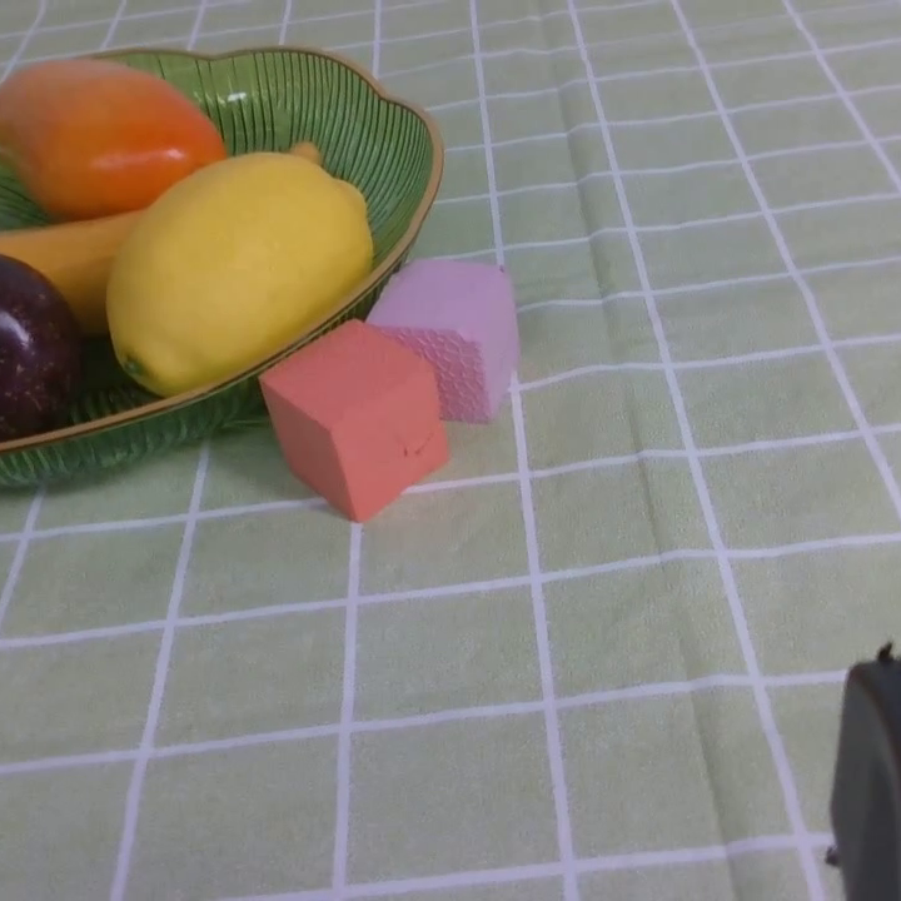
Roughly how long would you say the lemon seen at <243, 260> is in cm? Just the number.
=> 8.6
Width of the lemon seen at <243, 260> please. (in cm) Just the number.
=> 5.8
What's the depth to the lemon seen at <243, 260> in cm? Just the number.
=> 31.5
